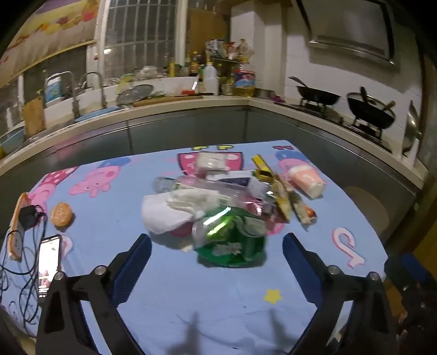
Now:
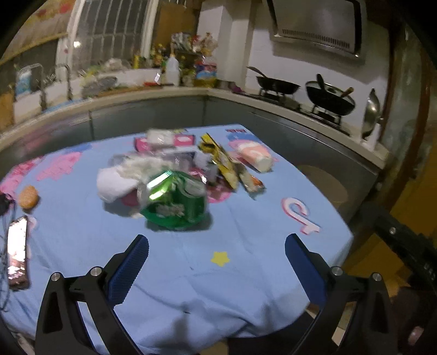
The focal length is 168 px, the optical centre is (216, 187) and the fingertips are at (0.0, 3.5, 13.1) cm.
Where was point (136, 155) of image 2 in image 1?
[187, 183]
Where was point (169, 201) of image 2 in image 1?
[226, 240]
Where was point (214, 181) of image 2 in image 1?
[269, 211]
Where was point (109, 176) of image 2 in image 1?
[158, 207]
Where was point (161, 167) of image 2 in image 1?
[218, 201]
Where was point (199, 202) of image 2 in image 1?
[259, 242]
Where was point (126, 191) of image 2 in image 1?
[177, 226]
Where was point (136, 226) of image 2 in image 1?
[187, 260]
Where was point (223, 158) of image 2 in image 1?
[280, 189]
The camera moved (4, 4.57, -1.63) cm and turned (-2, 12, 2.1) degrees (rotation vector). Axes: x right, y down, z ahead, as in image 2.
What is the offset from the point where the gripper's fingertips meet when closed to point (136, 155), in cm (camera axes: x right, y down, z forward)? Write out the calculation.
In image 1: (187, 183)
Lens distortion: too large to triangulate
Depth by eye ≈ 28.7 cm
Right of the camera ≈ -15.0 cm
Down from the camera ≈ -6.1 cm
Offset = (right, down, depth) − fingertips = (-15.0, -6.1, 28.7) − (0.0, 3.5, 13.1) = (-15.0, -9.6, 15.6) cm
Would closing now pinch that exact spot? no
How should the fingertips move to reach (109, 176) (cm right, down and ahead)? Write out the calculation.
In image 1: (158, 207)
Lens distortion: too large to triangulate
Depth by eye ≈ 25.4 cm
Right of the camera ≈ -18.9 cm
Down from the camera ≈ -2.0 cm
Offset = (right, down, depth) − fingertips = (-18.9, -2.0, 25.4) − (0.0, 3.5, 13.1) = (-18.9, -5.5, 12.3) cm
Would closing now pinch that exact spot? no
